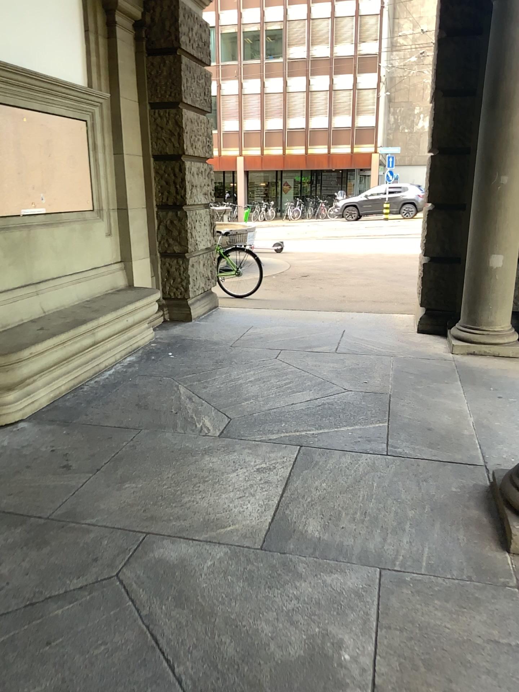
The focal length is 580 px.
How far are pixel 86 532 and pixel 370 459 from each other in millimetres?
1513

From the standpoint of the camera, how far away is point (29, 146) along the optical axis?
4.27 meters

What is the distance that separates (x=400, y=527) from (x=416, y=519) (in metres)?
0.11

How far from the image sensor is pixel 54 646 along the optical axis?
6.12 feet

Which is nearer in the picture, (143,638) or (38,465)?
(143,638)

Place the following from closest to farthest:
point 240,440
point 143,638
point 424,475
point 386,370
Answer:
point 143,638 < point 424,475 < point 240,440 < point 386,370

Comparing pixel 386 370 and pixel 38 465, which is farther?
pixel 386 370

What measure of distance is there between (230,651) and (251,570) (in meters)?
0.41

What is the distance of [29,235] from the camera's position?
4301 millimetres

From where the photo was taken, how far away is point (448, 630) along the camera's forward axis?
1941 millimetres

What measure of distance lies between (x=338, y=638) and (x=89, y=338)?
309 cm

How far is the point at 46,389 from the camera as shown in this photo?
3.92 m

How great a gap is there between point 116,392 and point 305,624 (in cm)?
254

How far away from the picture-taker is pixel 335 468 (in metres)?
3.05

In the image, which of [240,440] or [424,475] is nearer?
[424,475]

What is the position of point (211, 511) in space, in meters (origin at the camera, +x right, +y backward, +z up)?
(-0.22, -2.64, -0.79)

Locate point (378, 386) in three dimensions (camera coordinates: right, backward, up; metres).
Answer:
(0.88, -4.23, -0.35)

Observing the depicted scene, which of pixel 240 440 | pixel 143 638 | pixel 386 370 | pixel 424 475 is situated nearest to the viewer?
pixel 143 638

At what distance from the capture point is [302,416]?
371 cm

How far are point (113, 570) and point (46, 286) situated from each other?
2786mm

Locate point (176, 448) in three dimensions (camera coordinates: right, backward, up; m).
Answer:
(-0.47, -3.26, -0.62)

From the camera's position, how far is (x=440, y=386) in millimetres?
4246

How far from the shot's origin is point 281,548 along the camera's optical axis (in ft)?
7.77
